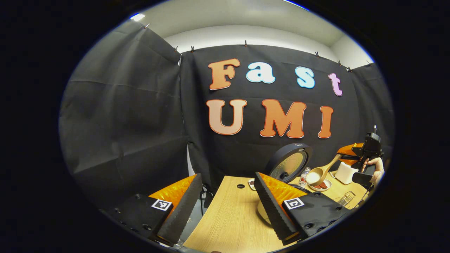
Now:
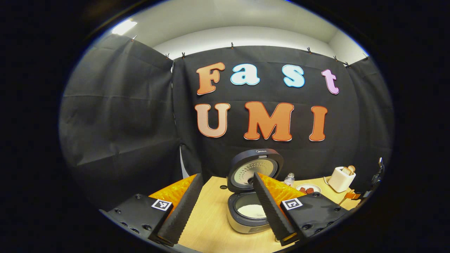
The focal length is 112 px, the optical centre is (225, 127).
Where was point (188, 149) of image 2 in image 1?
[196, 148]
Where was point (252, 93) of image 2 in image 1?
[268, 91]
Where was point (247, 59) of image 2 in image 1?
[261, 58]
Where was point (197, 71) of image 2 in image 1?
[210, 65]
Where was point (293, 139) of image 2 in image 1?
[305, 136]
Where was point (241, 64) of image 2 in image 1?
[256, 62]
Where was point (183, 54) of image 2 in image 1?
[192, 48]
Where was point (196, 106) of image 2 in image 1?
[208, 102]
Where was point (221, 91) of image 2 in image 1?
[236, 88]
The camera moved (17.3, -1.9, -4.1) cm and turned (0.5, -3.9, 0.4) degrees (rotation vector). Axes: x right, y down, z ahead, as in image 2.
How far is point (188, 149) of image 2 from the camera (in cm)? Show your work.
Same point in image 1: (196, 148)
Lens distortion: too large to triangulate
Depth by eye ~ 107.4 cm
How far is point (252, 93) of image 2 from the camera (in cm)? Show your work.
Same point in image 1: (268, 91)
Lens distortion: too large to triangulate
Depth by eye ~ 79.4 cm
